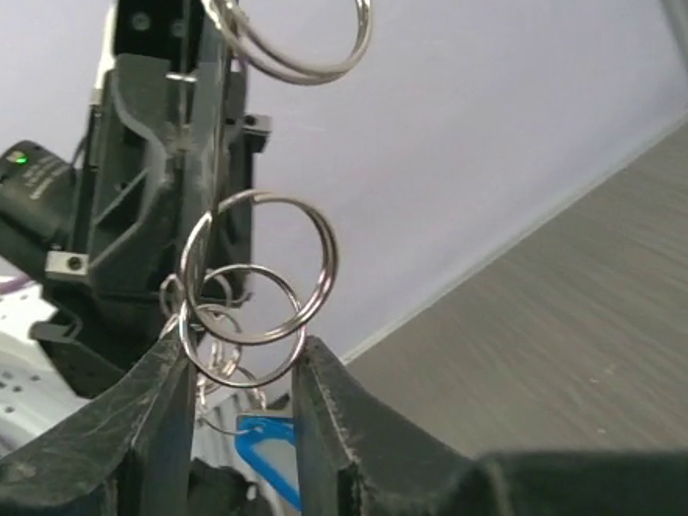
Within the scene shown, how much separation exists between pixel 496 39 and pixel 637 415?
0.475 m

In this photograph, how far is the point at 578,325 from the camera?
68.9cm

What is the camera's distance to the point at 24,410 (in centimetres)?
51.3

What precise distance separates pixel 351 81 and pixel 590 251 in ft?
1.077

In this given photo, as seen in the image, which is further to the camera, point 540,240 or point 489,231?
point 489,231

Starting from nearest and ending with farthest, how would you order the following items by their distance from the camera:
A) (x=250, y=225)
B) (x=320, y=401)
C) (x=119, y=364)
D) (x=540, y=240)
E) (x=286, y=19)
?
(x=320, y=401) < (x=250, y=225) < (x=119, y=364) < (x=286, y=19) < (x=540, y=240)

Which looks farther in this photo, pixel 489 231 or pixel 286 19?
pixel 489 231

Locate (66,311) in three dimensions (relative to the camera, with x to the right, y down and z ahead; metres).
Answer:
(-0.152, 0.029, 0.353)

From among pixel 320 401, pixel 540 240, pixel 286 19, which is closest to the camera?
pixel 320 401

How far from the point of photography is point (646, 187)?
80.0 centimetres

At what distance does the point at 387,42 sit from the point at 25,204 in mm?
577

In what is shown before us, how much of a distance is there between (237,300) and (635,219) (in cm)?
63.1

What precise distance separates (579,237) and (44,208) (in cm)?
63.2

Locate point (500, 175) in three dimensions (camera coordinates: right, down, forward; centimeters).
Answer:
(19.8, -10.7, 91.0)

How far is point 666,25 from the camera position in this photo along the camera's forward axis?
0.899 m

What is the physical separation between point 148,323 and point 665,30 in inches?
32.10

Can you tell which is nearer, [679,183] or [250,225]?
[250,225]

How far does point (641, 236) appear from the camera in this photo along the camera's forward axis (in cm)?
74.2

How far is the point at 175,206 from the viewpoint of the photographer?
0.629 ft

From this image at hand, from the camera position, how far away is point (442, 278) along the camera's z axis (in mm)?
920

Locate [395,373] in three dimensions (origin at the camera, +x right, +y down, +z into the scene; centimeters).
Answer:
(5.6, 13.1, 77.7)

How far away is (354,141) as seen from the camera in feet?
2.739

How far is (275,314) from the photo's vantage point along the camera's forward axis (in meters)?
0.880
